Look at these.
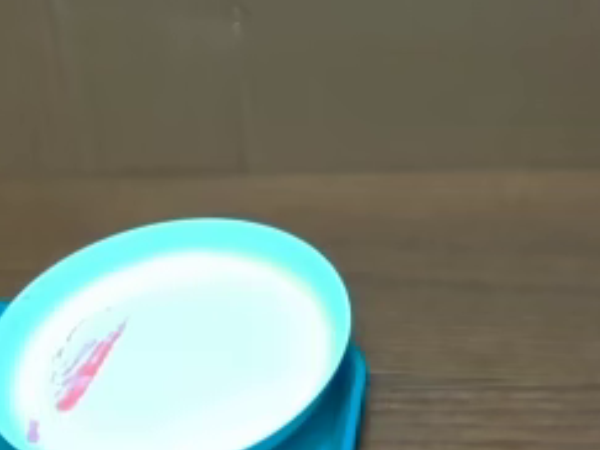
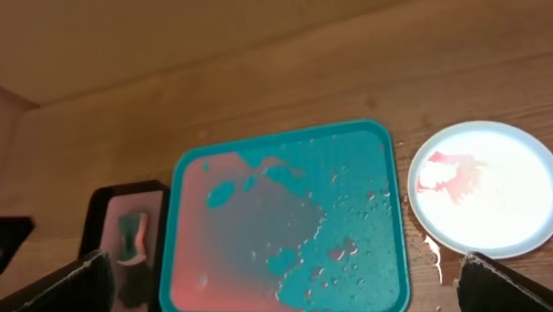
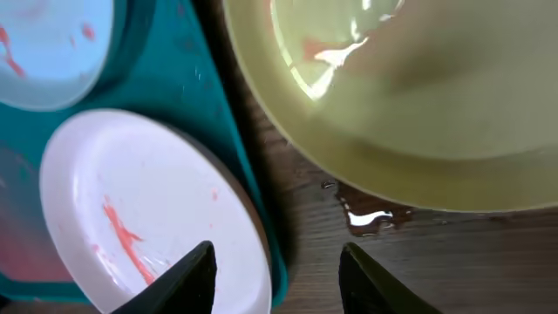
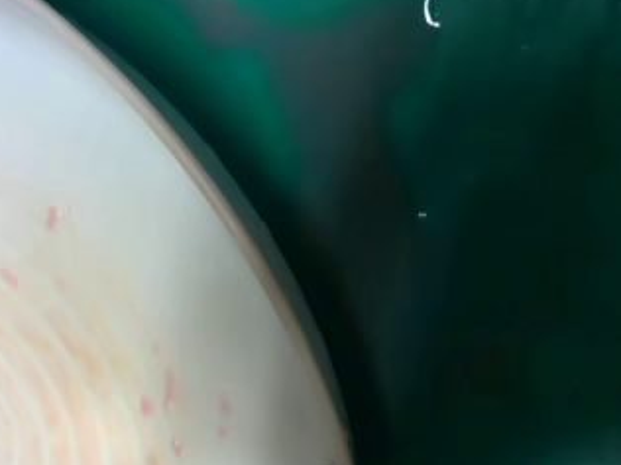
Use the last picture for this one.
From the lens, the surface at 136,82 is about 9.6cm away.
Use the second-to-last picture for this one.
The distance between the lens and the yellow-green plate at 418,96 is 12.7cm.
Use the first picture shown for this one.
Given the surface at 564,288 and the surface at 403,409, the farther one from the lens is the surface at 564,288.
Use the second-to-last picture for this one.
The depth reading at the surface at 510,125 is 11.9cm.
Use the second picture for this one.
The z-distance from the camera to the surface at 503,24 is 55.7cm.
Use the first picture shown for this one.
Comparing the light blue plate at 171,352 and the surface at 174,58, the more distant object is the surface at 174,58.
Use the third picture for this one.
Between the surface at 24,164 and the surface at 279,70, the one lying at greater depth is the surface at 24,164.
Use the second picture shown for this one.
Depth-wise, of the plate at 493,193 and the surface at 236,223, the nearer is the plate at 493,193.
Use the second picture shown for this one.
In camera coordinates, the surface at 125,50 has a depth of 79.9cm.
